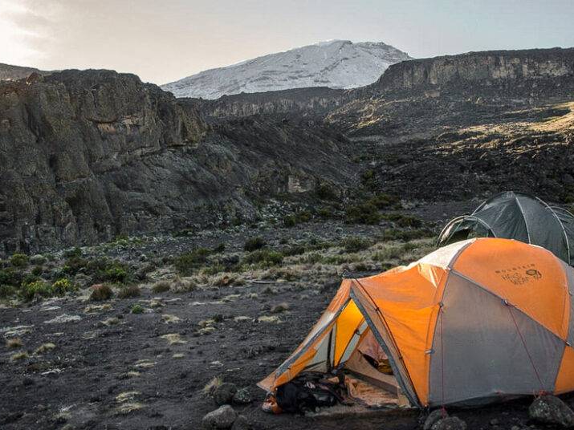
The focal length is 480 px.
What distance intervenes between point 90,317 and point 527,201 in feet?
43.5

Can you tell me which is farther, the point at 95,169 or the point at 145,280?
the point at 95,169

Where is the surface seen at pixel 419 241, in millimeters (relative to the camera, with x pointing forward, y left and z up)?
(23123, -6400, -1261)

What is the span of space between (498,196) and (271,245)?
38.0 feet

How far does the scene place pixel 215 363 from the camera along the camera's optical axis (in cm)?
763

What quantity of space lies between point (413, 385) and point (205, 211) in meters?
27.2

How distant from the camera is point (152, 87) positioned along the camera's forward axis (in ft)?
123

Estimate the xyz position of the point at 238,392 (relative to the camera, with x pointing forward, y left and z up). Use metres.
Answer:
(5.97, 0.60, -2.23)

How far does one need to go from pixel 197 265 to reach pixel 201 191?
1438cm

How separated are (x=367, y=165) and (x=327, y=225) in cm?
2795

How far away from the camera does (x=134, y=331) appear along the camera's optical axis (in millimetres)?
10056

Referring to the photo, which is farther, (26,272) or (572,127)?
(572,127)

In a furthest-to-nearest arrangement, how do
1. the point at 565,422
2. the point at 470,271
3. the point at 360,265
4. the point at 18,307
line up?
the point at 360,265
the point at 18,307
the point at 470,271
the point at 565,422

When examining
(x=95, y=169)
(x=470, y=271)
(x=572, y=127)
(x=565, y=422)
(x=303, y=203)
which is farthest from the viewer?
(x=572, y=127)

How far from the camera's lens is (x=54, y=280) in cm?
1657

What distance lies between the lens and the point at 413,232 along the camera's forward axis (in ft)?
86.9

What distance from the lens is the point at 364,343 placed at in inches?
270

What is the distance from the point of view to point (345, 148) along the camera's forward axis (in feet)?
213

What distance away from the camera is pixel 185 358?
26.3 feet

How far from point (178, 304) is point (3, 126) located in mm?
17021

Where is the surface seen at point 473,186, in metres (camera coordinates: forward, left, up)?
(44.76, -17.40, 2.66)

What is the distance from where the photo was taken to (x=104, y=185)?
2739 cm

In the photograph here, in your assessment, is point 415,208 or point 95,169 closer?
point 95,169
